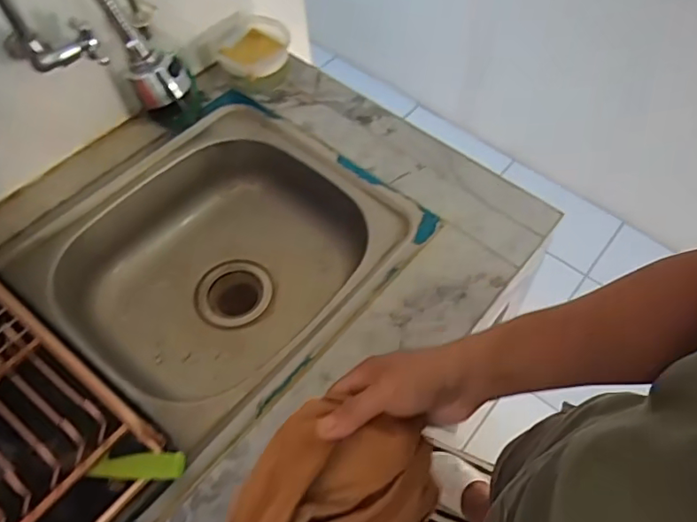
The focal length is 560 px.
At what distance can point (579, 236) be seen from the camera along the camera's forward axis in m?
1.545

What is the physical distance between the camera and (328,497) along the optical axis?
410 millimetres

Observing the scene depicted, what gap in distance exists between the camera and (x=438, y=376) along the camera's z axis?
0.411 m

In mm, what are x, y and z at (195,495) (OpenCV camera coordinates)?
(-147, 228, 558)

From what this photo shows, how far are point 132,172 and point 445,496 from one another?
0.953 metres

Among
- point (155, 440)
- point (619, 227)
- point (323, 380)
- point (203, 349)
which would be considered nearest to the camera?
point (155, 440)

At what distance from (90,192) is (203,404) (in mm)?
351

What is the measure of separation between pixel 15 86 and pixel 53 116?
7.0cm

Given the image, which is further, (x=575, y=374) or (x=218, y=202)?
(x=218, y=202)

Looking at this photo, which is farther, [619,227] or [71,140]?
[619,227]

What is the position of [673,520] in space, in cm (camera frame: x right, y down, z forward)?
(15.3, 12.2, 24.9)

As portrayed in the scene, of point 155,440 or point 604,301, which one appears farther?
point 155,440

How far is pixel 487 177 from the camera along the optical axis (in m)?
0.757

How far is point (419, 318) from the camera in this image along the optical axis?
0.655 m

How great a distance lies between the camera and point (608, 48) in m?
0.647

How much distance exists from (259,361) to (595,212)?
1.140 m

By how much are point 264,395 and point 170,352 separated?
211mm

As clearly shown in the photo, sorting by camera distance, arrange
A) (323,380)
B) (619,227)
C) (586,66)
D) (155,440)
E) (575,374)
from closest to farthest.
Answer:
1. (575,374)
2. (155,440)
3. (323,380)
4. (586,66)
5. (619,227)

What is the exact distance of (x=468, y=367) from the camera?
0.413m

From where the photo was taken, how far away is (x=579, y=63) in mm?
675

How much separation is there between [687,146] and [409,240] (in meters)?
0.452

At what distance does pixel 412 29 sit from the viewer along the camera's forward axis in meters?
0.617

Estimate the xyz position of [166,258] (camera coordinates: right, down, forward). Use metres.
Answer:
(-0.262, -0.004, 0.840)
